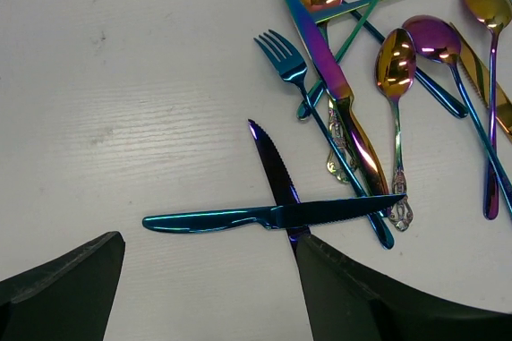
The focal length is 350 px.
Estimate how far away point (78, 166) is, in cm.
29.3
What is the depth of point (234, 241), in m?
0.290
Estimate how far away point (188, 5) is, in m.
0.301
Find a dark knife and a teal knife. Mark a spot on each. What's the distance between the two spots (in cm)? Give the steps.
Dark knife: at (285, 194), depth ~ 29.0 cm
Teal knife: at (311, 213), depth ~ 28.7 cm
Offset across the image ~ 2.6 cm
Depth offset = 29.0 - 28.7 = 0.3 cm
Total distance = sqrt(offset across the image**2 + depth offset**2) = sqrt(2.6**2 + 0.3**2) = 2.6 cm
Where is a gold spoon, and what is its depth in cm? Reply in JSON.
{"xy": [396, 64], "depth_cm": 28.2}
